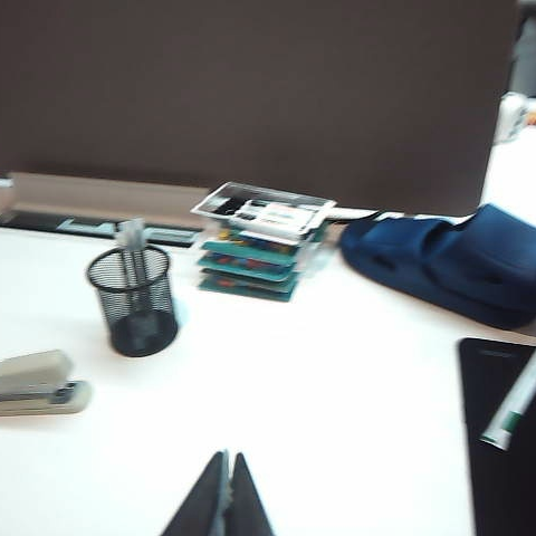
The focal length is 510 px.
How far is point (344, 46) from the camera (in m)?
0.682
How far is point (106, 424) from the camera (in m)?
0.502
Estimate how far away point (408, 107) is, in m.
0.708
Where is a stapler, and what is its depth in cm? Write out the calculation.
Location: (30, 384)
Edges: (6, 359), (9, 414)
Span in pixels = √((9 - 6)² + (414 - 359)²) = 55 px
True span ≈ 5.6 cm
Depth = focal length · true span / span in pixels = 510 · 5.6 / 55 = 51.9 cm
